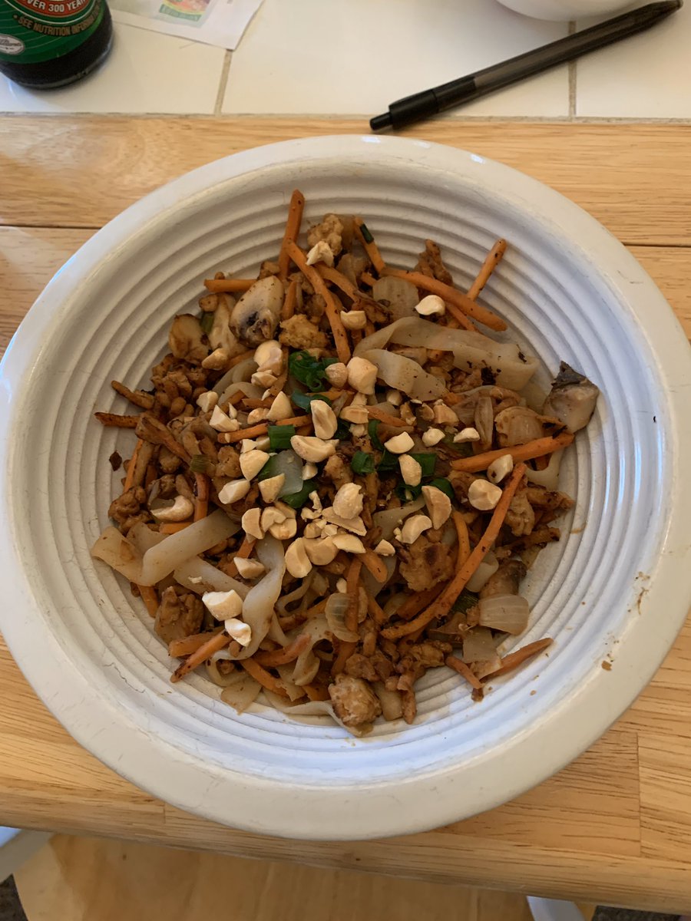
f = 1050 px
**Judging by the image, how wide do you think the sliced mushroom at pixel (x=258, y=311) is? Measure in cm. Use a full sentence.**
Width-wise, the sliced mushroom at pixel (x=258, y=311) comes in at 1.8 cm.

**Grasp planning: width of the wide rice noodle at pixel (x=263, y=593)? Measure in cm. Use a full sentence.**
The wide rice noodle at pixel (x=263, y=593) is approximately 1.1 cm in width.

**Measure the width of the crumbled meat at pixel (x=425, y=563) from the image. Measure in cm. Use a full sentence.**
Side to side, the width of the crumbled meat at pixel (x=425, y=563) is about 2.0 cm.

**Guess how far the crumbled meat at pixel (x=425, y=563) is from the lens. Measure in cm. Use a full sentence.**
The crumbled meat at pixel (x=425, y=563) appears at a camera distance of 39.3 cm.

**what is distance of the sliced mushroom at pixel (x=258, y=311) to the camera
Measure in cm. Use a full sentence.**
Looking through the camera, the sliced mushroom at pixel (x=258, y=311) is about 43.3 cm away.

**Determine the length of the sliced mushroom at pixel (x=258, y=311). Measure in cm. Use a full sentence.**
The overall length of the sliced mushroom at pixel (x=258, y=311) works out to 3.0 cm.

